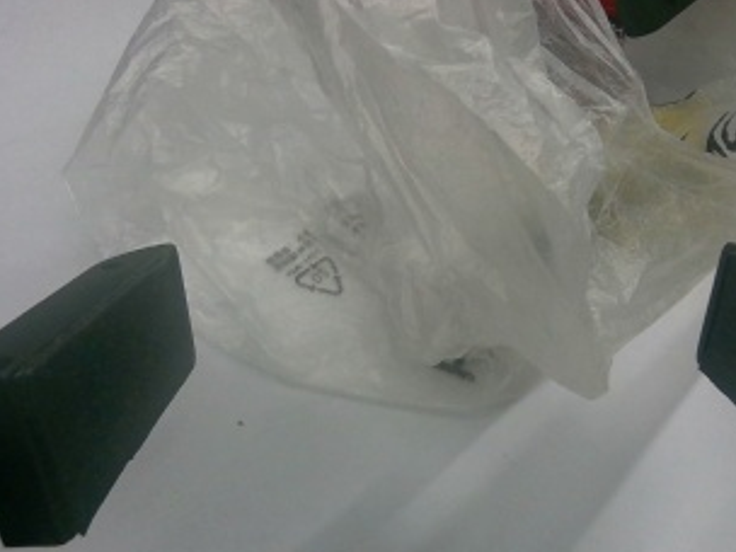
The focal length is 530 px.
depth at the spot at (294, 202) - 203 mm.
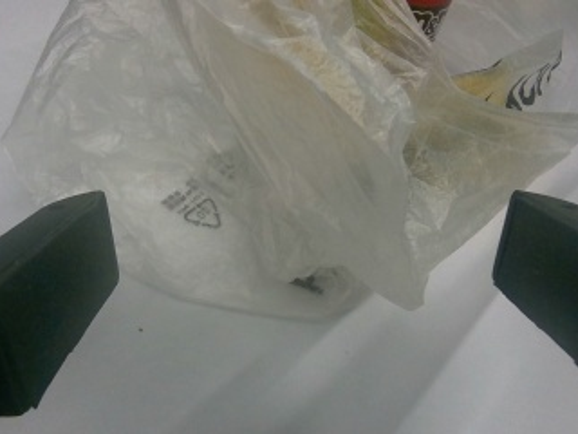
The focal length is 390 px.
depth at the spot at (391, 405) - 139 mm.
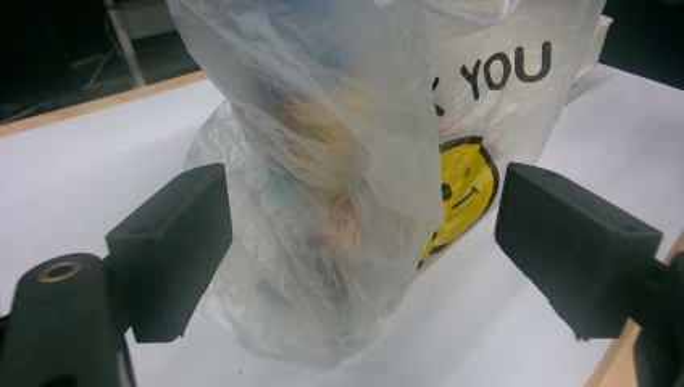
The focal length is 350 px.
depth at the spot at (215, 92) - 468 mm.
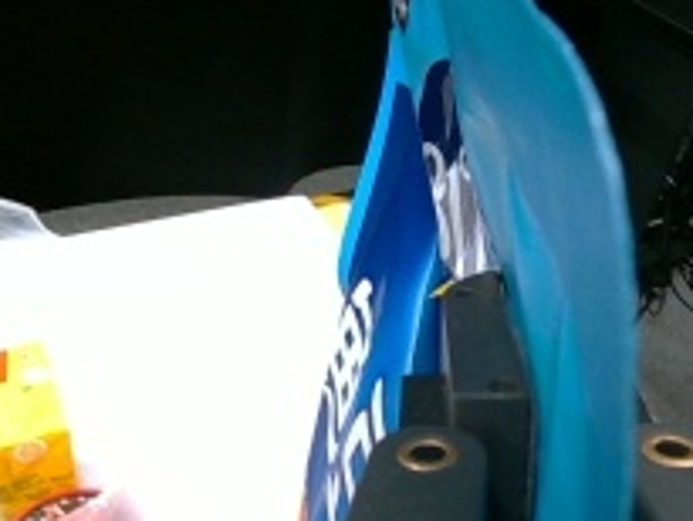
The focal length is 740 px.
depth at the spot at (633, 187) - 1612 mm.
